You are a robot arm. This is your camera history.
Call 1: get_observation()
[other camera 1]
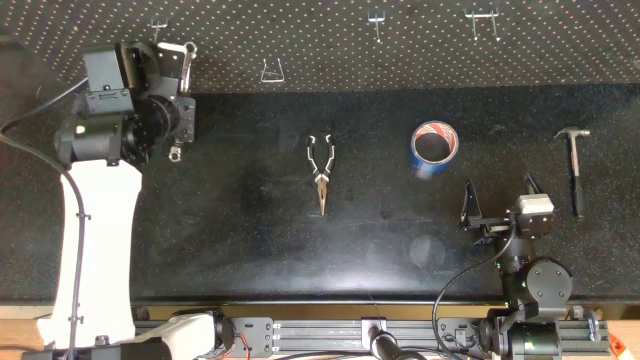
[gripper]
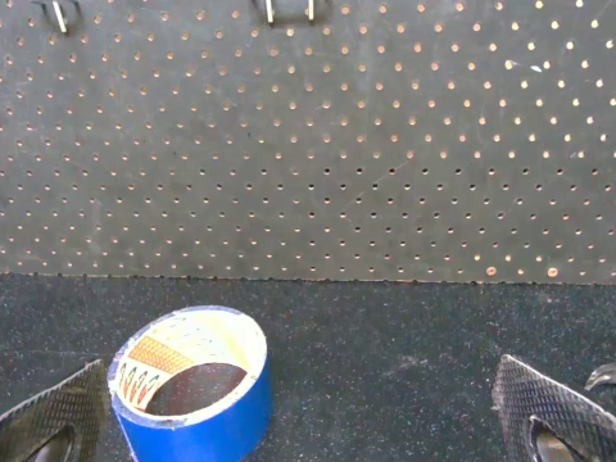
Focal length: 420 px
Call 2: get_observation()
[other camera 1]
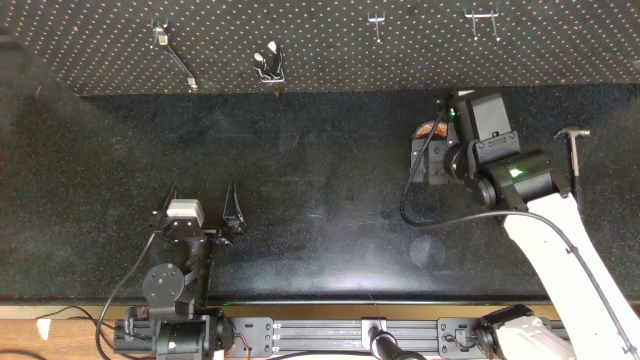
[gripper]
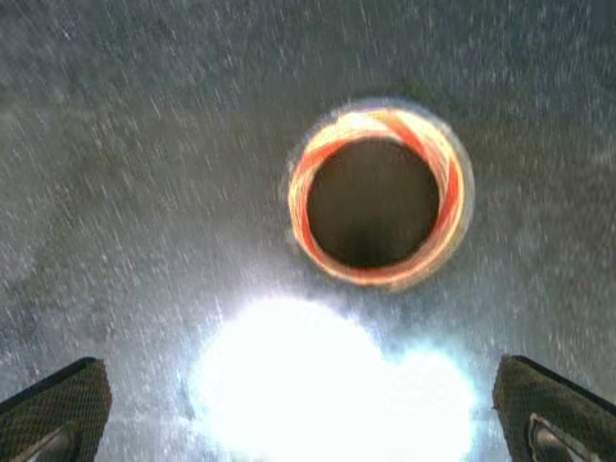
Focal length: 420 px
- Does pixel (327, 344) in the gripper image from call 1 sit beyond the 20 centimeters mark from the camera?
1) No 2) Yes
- 2) Yes
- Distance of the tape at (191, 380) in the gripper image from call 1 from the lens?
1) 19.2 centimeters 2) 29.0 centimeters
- 2) 29.0 centimeters
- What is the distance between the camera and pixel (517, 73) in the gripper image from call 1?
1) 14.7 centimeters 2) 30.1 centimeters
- 2) 30.1 centimeters
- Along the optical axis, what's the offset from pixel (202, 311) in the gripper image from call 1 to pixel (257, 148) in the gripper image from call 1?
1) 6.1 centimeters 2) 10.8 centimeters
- 1) 6.1 centimeters
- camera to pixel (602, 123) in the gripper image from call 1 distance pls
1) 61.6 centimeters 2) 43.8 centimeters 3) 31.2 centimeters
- 3) 31.2 centimeters
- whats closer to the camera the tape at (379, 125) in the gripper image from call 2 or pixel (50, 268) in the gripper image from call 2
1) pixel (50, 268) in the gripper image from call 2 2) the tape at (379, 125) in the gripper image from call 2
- 2) the tape at (379, 125) in the gripper image from call 2
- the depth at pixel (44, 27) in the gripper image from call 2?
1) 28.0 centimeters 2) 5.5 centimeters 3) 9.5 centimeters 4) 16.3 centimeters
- 1) 28.0 centimeters
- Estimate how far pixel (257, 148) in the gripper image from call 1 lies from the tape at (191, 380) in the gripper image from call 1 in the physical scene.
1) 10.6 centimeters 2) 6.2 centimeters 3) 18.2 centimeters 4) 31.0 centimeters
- 3) 18.2 centimeters
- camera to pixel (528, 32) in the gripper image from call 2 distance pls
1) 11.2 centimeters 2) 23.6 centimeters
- 2) 23.6 centimeters
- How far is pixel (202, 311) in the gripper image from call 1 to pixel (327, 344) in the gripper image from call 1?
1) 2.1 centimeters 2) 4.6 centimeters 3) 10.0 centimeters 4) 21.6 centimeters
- 3) 10.0 centimeters
